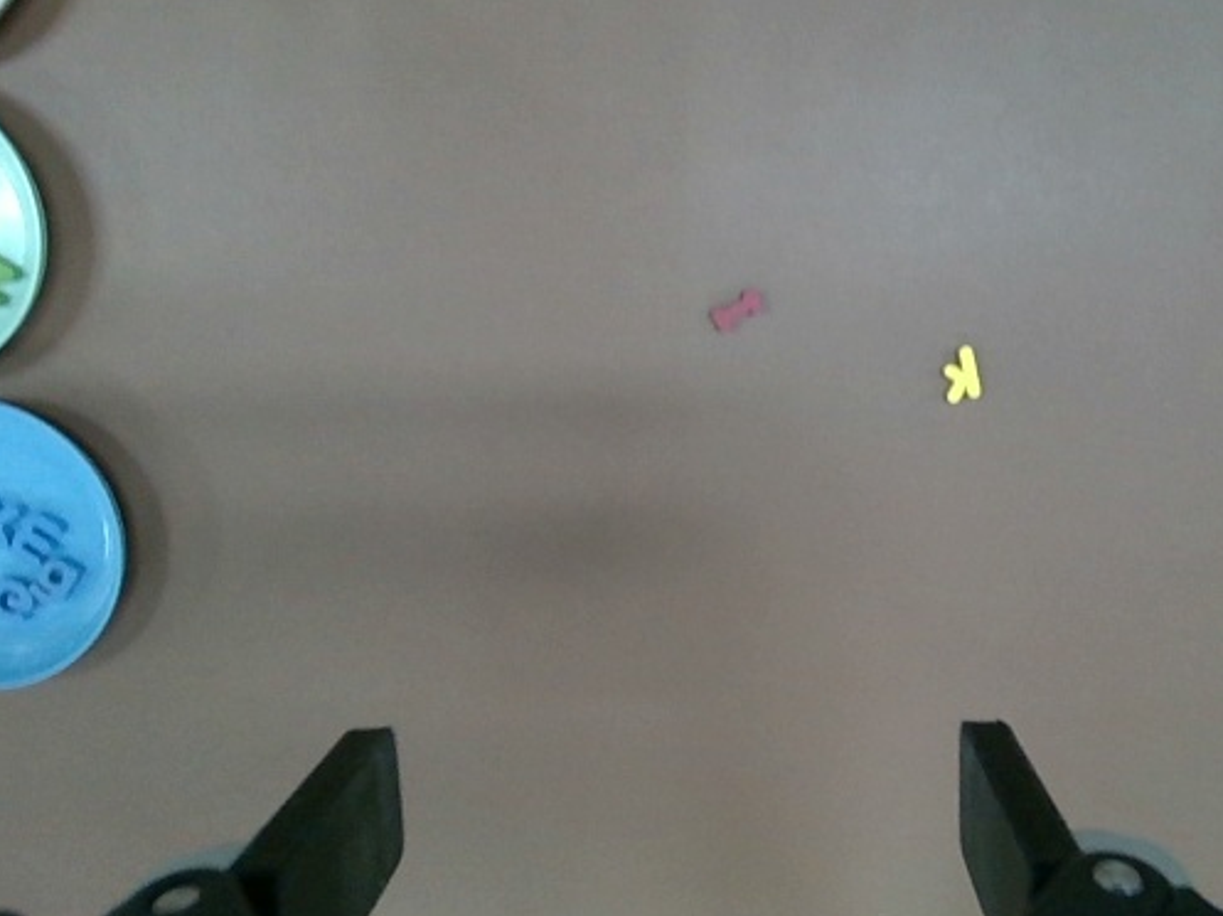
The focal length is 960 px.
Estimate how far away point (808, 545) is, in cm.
63.6
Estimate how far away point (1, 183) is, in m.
0.609
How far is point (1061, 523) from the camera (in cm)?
63.0
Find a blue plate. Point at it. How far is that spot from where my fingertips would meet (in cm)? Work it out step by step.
Where the fingertips would meet: at (683, 737), depth ≈ 16.4 cm
Blue plate: at (38, 520), depth ≈ 63.6 cm
Forward = object depth − fingertip depth = 63.6 − 16.4 = 47.2 cm
Right of the fingertips ≈ -46.6 cm
Down from the fingertips ≈ 2.8 cm
Straight-line distance = √(forward² + right² + down²) = √(47.2² + (-46.6)² + 2.8²) = 66.4 cm
